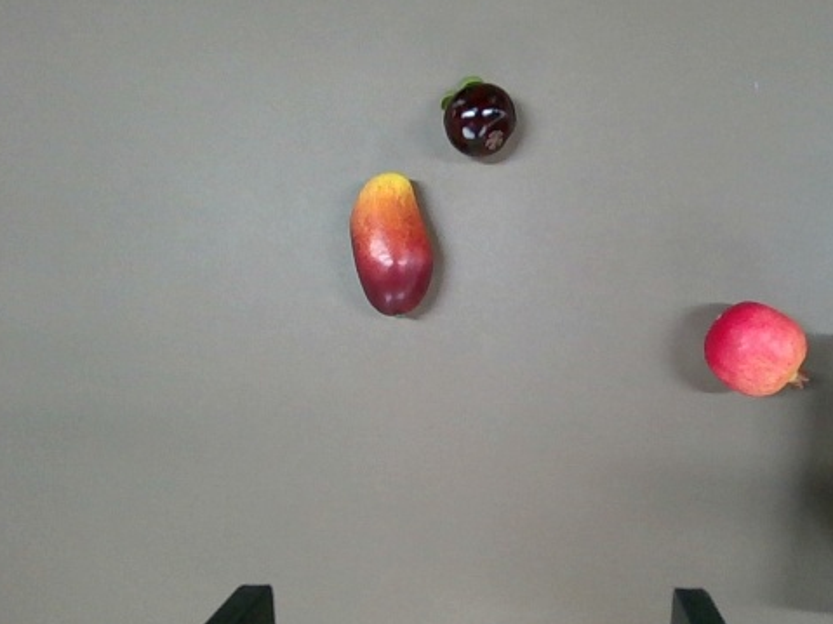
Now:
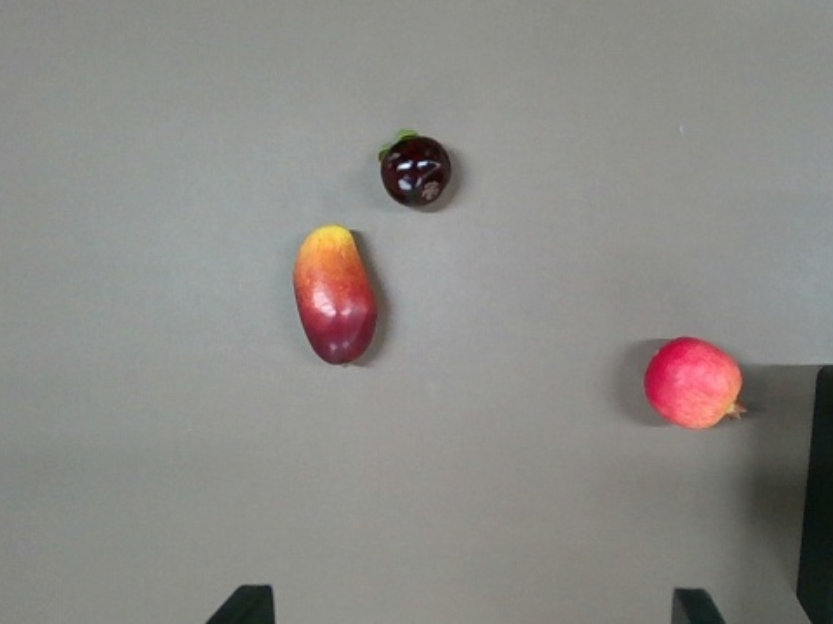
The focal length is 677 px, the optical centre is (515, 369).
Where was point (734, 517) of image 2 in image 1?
[788, 489]
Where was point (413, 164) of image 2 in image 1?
[477, 112]
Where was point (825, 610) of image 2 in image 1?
out of view
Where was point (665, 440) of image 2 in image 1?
[723, 406]
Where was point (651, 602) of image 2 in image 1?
[692, 572]
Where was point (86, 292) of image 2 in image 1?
[140, 234]
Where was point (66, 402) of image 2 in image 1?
[118, 344]
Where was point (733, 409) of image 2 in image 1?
[795, 377]
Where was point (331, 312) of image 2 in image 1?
[388, 261]
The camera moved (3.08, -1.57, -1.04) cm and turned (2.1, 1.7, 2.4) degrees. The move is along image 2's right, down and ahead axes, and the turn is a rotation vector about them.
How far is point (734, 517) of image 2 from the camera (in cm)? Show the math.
Match in image 1: (788, 489)
Lens distortion: small
Corrected for the turn = (788, 489) rotated by (-2.1, -1.7, -2.4) degrees = (772, 502)
Disparity in x = 772 - 734 = 38 px
Pixels from centre = 772 - 515 = 257 px
Depth = (focal length × move right - pixels from centre × move ahead) / disparity = (677 × 3.08 - 257 × (-1.04)) / 38 = (2085.16 - (-267.28)) / 38 = 2352.44 / 38 = 61.9 cm
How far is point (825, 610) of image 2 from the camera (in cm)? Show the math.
Match in image 1: out of view, so can't triangulate
Estimated depth ≈ 53.9 cm
